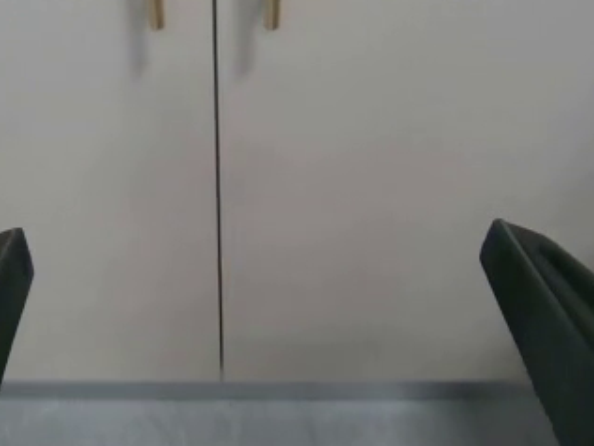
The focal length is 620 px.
**Depth to the spot at (106, 143), please. No need to be exact.**
Roughly 52 centimeters

**whats closer to the camera the spot at (277, 153) or the spot at (200, 381)**
The spot at (277, 153)

**Which one is less deep in the scene, the spot at (388, 157) or the spot at (333, 409)?**
The spot at (388, 157)

**Checking: how far is the spot at (218, 189) from my camera right now? No need to be exact.**
Roughly 56 centimeters

**Could you estimate how far the spot at (62, 264) is from the camera? No need to be exact.**
Roughly 60 centimeters

